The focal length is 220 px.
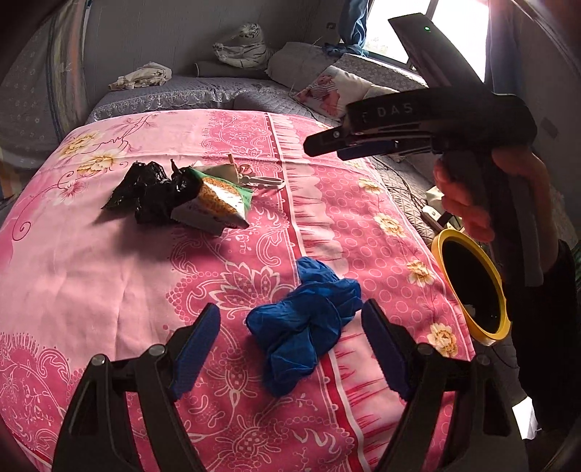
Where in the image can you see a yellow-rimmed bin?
[441, 241]

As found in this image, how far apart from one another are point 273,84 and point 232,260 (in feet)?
6.400

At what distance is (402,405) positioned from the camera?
0.434ft

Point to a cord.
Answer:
[254, 178]

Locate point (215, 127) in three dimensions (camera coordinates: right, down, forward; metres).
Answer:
(-0.145, -0.230, 0.368)

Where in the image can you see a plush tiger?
(243,44)

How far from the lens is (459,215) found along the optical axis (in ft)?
0.448

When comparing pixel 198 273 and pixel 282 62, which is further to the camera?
pixel 282 62

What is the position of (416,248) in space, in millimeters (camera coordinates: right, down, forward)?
(172, 2, 270)

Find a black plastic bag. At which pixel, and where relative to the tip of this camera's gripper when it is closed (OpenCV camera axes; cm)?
(145, 189), offset (-15.2, -9.5, 6.3)

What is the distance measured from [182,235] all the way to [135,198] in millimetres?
85

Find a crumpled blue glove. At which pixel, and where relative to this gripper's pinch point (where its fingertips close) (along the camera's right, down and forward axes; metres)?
(301, 327), offset (0.008, 0.023, 0.023)

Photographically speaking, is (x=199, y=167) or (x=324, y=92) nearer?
(x=199, y=167)

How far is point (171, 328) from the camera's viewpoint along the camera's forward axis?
0.148m

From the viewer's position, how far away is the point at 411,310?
20.4 centimetres

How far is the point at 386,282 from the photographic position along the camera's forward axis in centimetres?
22.1

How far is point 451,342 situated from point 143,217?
14.05 inches

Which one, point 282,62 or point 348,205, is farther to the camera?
point 282,62

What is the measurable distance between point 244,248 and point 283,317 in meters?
0.088

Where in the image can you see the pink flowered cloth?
[91, 272]

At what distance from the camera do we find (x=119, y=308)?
14.1 centimetres

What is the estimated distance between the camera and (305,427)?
12.1 centimetres

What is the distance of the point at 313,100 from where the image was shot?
1134 mm
